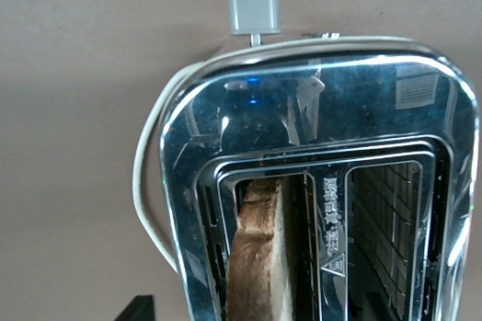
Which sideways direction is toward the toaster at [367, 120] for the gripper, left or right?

Right.

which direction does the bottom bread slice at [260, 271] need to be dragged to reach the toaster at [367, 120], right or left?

Right.

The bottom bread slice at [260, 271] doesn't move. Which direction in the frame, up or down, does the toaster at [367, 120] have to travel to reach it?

Down.

